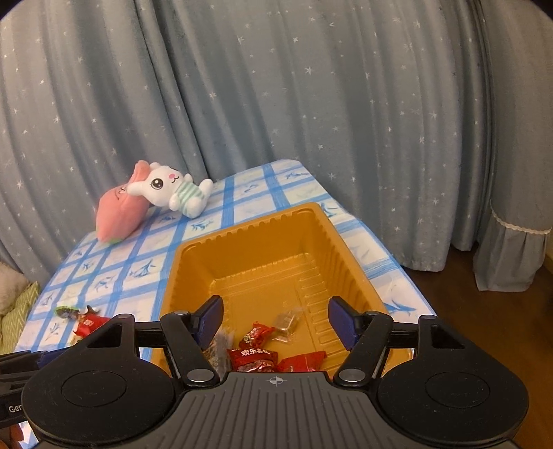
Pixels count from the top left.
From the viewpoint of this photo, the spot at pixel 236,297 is 33.8 cm away.
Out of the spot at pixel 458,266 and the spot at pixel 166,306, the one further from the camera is the spot at pixel 458,266.
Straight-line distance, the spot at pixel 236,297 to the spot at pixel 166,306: 10.3 cm.
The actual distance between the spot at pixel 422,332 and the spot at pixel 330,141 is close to 81.4 cm.
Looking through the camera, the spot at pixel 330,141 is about 79.5 cm away.
